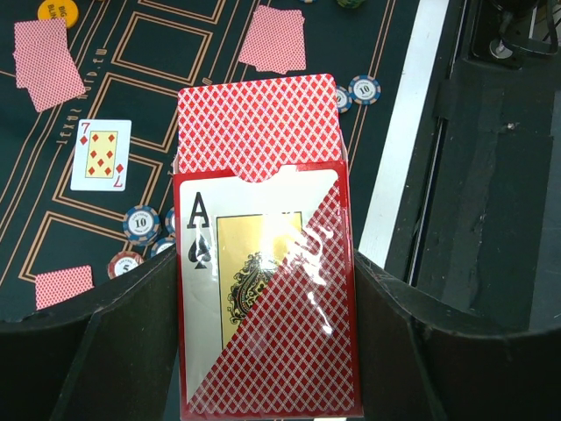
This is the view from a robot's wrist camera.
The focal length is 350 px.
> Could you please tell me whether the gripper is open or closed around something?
Closed around an object
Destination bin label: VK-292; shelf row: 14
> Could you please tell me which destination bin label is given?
The destination bin label is VK-292.
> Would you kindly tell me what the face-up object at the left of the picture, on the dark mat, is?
A seven of diamonds card
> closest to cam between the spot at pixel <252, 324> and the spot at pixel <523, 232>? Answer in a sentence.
In this photo, of the spot at pixel <252, 324> and the spot at pixel <523, 232>, the one closer to the camera is the spot at pixel <252, 324>.
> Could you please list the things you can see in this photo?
There is a red and white card box held by a dark gripper, along with playing cards, poker chips and a dark mat with printed lines.
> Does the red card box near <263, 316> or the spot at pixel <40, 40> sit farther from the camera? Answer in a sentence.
Of the red card box near <263, 316> and the spot at pixel <40, 40>, the one with the larger depth is the spot at pixel <40, 40>.
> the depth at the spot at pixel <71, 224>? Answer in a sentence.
The spot at pixel <71, 224> lies at roughly 38.9 cm from the camera.
